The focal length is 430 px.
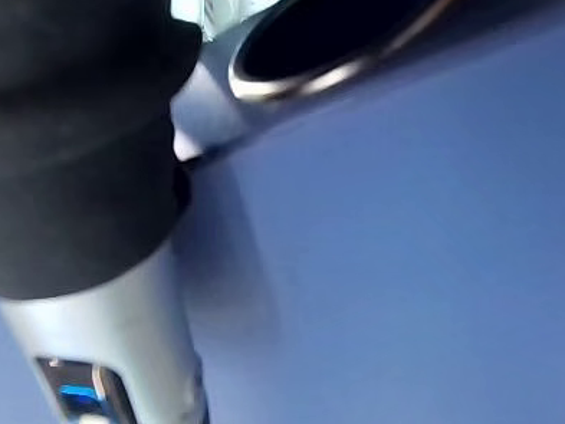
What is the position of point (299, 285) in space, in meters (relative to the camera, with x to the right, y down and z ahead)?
(0.004, 0.018, 0.111)

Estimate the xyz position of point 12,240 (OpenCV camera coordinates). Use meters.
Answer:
(-0.045, 0.005, 0.066)

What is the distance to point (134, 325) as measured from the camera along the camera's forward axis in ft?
0.247

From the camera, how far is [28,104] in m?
0.057

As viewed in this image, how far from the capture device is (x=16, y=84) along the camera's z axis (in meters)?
0.056

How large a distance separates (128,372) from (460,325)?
0.082 m

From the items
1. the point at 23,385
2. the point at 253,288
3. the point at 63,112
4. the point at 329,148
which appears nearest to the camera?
the point at 63,112

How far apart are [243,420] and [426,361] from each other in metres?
0.067

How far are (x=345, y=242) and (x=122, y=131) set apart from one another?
0.187 ft

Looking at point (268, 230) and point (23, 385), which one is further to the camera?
point (23, 385)

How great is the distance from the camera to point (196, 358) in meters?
0.092

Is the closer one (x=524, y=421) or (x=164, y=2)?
(x=164, y=2)

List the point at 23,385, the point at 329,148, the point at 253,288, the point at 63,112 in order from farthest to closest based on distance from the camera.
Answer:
the point at 23,385 > the point at 253,288 > the point at 329,148 > the point at 63,112

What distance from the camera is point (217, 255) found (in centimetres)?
10.6

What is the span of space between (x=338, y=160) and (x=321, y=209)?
0.49 inches

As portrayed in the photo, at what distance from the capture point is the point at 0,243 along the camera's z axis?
65mm

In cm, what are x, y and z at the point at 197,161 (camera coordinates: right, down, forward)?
(-1.8, -1.1, 9.0)

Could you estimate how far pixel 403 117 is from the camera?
8.4 centimetres

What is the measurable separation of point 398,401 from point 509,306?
5.1 centimetres

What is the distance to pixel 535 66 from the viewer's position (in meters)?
0.096

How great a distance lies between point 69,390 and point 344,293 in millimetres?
66

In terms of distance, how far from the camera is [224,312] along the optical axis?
0.119 m

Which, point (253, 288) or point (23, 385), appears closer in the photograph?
point (253, 288)
